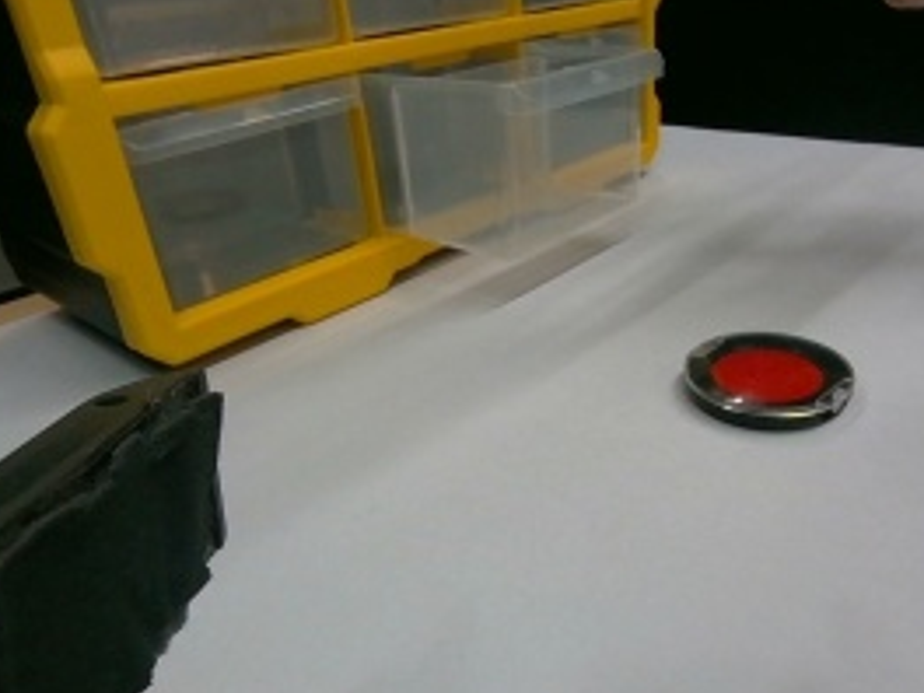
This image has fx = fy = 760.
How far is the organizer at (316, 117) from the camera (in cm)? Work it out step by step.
Actual size ≈ 29.5 cm
Edges: (36, 159), (649, 159)
Size in pixels = 649 − 36 = 613 px
Distance = focal length × actual size ÷ size in pixels = 760 × 29.5 ÷ 613 = 36.6 cm
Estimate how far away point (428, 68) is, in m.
0.40
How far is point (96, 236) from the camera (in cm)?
28.9
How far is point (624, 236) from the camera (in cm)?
45.3
